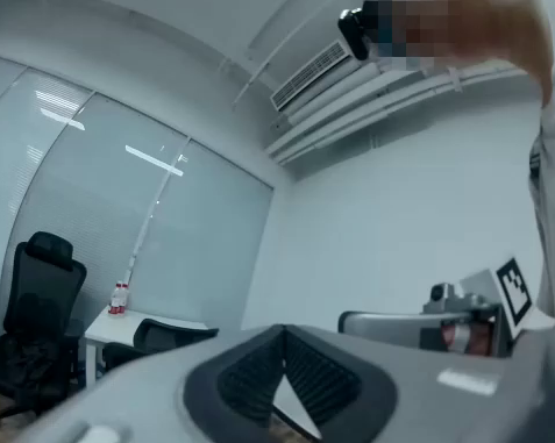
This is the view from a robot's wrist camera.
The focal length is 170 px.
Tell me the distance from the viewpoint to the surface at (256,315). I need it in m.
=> Approximately 1.57m
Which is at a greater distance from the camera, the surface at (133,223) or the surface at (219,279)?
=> The surface at (219,279)
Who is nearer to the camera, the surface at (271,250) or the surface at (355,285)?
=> The surface at (355,285)
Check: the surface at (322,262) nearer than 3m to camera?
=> Yes
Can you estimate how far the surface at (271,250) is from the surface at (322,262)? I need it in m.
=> Approximately 0.62m
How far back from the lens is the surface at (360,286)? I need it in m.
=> Approximately 1.06m
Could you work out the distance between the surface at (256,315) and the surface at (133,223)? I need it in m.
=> Approximately 1.36m
